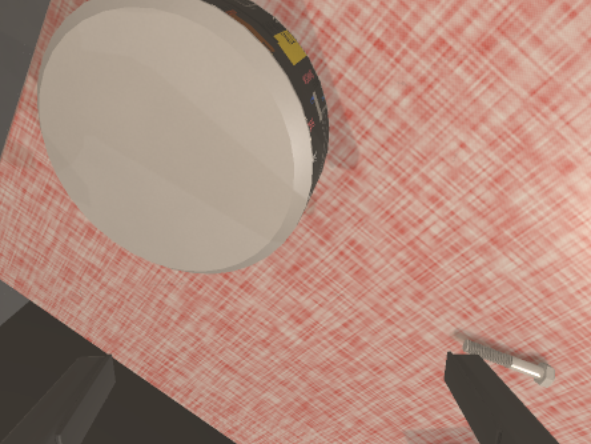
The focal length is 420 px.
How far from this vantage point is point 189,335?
206 mm

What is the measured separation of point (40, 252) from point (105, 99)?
12.6cm

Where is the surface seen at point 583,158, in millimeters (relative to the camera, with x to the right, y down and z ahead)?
(84, -19, 124)

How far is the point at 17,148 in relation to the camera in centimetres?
17.3

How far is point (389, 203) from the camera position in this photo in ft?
0.478

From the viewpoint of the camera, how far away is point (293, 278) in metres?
0.173

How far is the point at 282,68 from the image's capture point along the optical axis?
0.332 feet

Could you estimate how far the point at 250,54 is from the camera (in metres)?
0.098

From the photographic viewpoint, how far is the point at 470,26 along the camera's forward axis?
114 millimetres

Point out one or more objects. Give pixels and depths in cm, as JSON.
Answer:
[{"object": "can", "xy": [184, 124], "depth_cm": 11.0}, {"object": "bolt", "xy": [515, 363], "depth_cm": 16.0}]

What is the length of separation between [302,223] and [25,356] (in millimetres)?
385

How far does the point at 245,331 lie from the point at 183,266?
2.81 inches

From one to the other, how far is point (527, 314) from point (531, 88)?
0.082 metres

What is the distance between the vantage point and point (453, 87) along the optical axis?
0.122 meters

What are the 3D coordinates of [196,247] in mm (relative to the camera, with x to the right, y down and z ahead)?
(-31, 8, 130)
